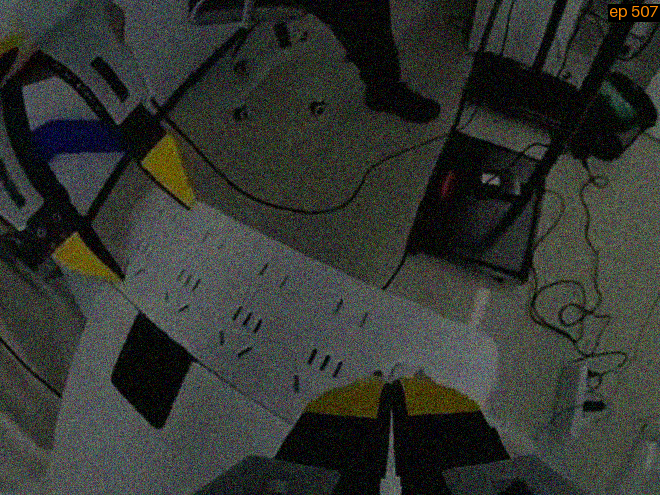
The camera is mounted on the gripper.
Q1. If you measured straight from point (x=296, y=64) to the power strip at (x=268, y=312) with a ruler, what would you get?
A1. 1.479 m

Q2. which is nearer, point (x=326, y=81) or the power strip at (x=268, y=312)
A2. the power strip at (x=268, y=312)

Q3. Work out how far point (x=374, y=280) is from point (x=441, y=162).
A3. 0.428 m

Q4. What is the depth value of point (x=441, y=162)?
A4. 0.968 m

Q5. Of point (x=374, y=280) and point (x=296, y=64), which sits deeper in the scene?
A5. point (x=296, y=64)

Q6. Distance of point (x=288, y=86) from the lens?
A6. 1.291 m

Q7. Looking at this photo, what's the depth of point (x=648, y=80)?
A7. 0.717 m

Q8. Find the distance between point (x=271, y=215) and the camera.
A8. 1.068 m

